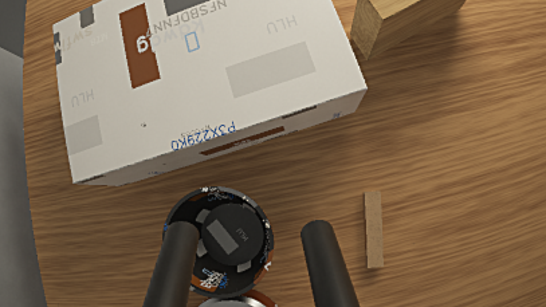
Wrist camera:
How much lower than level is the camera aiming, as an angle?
82°.
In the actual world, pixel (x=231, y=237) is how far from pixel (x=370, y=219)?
122mm.
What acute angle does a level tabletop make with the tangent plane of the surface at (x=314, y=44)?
0°.
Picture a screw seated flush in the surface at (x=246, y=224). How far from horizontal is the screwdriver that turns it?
90°.
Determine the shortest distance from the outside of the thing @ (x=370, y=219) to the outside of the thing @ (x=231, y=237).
81mm.
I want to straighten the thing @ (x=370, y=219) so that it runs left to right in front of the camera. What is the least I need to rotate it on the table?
87°.
